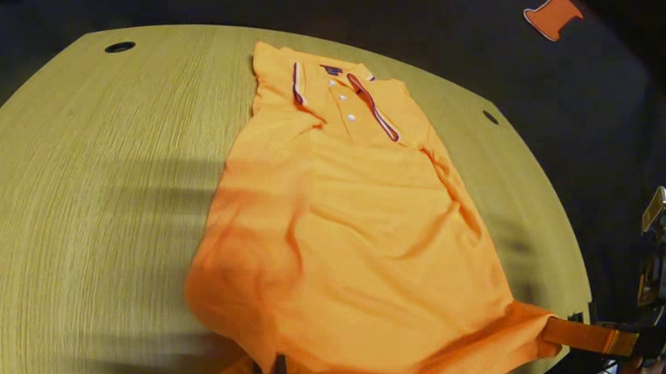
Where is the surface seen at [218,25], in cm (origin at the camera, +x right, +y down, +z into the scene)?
(-20.3, -40.2, 48.7)

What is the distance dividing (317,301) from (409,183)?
189mm

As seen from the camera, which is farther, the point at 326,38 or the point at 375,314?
the point at 326,38

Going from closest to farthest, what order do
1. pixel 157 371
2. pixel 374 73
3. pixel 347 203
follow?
pixel 157 371
pixel 347 203
pixel 374 73

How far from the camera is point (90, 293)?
0.139 m

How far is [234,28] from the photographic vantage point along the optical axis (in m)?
0.491

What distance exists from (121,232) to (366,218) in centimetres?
21.3

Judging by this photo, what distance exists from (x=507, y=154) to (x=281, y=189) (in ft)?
1.688

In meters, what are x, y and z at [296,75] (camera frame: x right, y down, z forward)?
(-0.042, -0.181, 0.380)

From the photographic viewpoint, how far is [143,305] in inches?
5.98

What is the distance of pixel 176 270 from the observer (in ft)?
0.582

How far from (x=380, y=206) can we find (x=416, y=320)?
0.125 m

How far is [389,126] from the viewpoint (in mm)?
375

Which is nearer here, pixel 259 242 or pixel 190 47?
pixel 259 242

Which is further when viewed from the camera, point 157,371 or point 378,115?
point 378,115

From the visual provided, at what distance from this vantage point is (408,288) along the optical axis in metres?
0.231

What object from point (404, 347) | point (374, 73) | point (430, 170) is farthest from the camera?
point (374, 73)

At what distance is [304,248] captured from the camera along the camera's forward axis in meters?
0.220

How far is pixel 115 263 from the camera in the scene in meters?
0.161

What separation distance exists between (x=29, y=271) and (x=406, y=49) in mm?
813

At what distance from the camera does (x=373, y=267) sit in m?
0.234

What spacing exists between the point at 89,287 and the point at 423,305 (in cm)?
27.6

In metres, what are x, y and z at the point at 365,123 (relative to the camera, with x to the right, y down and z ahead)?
(0.045, -0.093, 0.366)
